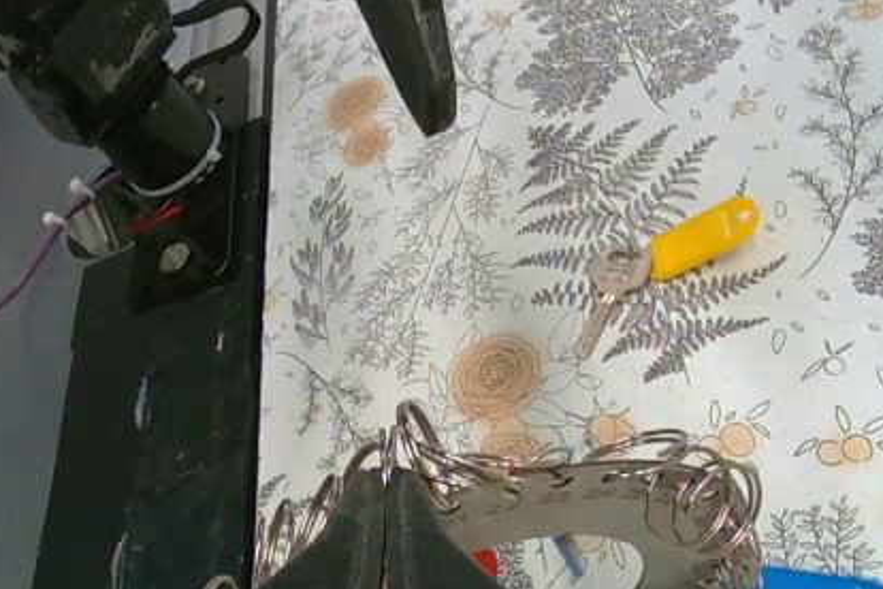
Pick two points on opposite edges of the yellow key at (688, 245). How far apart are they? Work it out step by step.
True size ≈ 4.3 cm
Endpoints: (650, 264), (757, 211)
Size in the image = √((757 − 650)² + (264 − 211)²) = 119 px
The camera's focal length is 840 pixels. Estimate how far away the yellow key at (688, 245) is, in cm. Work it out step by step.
Distance = focal length × true size / size in the image = 840 × 4.3 / 119 = 30.4 cm
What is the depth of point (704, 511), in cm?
18.0
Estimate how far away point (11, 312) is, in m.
0.533
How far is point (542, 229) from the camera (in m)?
0.373
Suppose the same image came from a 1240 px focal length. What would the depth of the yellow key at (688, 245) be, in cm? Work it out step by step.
Distance = focal length × true size / size in the image = 1240 × 4.3 / 119 = 44.8 cm
